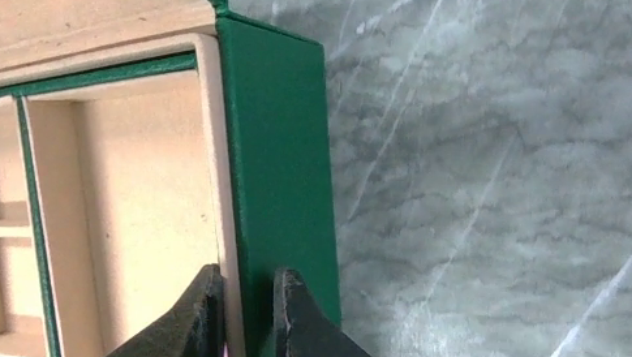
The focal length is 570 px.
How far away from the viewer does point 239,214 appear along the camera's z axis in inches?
5.28

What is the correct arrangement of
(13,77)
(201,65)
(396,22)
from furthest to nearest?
(396,22) → (13,77) → (201,65)

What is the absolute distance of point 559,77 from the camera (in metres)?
0.160

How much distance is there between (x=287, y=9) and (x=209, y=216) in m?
0.076

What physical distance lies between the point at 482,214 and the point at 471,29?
0.053m

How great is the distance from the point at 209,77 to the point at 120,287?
8.2cm

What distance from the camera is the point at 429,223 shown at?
0.176 meters

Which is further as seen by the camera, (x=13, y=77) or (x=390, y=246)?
(x=390, y=246)

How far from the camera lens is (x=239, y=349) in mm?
133

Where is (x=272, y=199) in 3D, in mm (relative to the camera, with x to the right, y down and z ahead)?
(-11, 6, 146)

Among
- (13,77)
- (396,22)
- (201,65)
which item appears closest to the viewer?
(201,65)

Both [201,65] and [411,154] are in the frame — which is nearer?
[201,65]

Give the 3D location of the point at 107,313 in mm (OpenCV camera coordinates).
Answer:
(-67, 43, 176)

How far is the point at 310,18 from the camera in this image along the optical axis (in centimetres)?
18.7

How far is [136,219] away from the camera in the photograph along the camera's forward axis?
0.168m

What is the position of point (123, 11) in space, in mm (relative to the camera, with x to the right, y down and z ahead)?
(-49, -42, 141)

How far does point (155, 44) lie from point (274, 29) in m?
0.033

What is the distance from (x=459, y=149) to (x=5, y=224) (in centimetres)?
14.9

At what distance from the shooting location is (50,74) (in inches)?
6.04

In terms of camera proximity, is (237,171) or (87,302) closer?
(237,171)

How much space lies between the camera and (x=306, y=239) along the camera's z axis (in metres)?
0.164

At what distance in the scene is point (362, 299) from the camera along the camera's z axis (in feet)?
0.611
